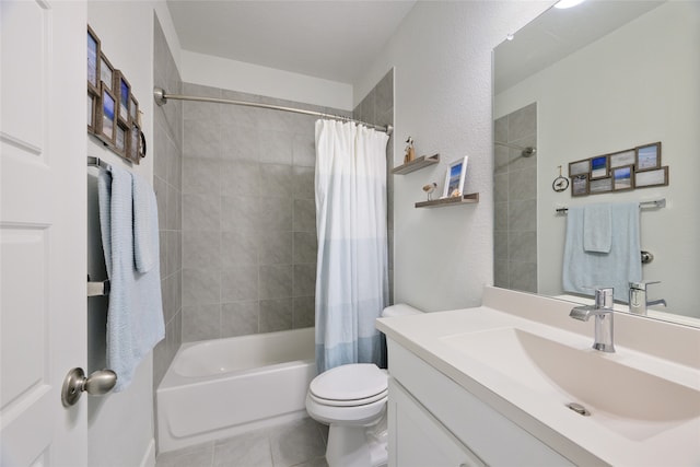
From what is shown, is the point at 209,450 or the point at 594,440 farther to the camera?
the point at 209,450

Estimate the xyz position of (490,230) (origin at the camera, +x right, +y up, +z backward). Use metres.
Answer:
(0.61, 0.01, -1.17)

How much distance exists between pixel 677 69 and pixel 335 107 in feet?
7.13

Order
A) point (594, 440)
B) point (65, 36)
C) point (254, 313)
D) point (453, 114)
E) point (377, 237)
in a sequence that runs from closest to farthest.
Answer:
point (594, 440), point (65, 36), point (453, 114), point (377, 237), point (254, 313)

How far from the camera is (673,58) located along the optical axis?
26.7 inches

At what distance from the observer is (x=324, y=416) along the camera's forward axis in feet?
4.06

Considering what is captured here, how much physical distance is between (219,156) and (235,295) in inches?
44.1

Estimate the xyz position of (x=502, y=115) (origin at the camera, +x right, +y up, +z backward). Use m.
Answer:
(0.63, 0.49, -1.12)

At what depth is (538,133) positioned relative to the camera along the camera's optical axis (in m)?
1.01

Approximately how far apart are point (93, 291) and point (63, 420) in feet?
1.09

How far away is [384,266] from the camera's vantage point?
6.24 ft

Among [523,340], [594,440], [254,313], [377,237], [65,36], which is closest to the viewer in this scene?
[594,440]

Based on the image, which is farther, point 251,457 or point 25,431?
point 251,457

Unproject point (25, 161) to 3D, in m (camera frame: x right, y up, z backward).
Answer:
(-0.52, 0.11, -0.43)

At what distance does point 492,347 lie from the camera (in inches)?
34.2

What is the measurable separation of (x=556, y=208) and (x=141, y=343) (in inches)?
59.5

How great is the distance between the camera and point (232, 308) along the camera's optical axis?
219 centimetres

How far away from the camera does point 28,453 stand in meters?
0.42

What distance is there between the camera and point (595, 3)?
0.84 metres

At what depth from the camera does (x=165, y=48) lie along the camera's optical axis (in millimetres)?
1642

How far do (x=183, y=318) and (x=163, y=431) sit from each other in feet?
2.52

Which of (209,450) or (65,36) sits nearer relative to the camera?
(65,36)

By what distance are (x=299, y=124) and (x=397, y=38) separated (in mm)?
1009
